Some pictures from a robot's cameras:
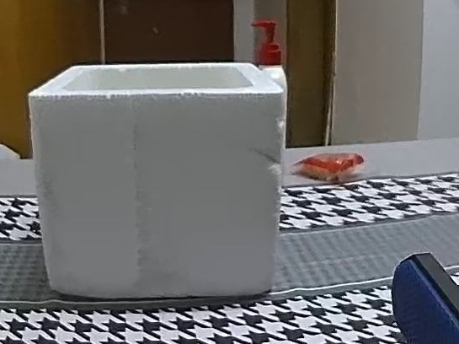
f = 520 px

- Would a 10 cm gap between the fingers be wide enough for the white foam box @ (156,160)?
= nope
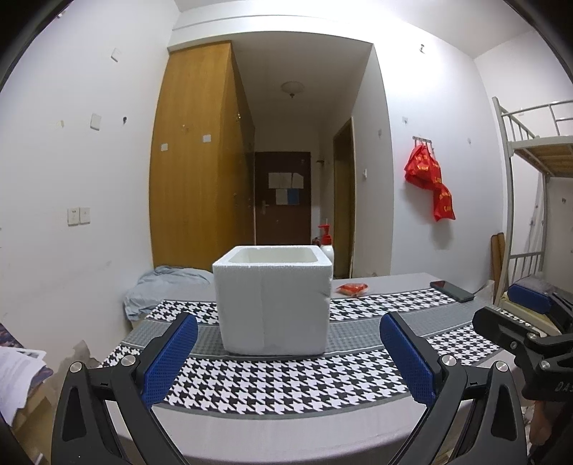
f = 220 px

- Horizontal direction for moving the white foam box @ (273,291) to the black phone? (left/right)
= right
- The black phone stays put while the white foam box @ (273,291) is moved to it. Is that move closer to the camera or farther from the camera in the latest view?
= farther
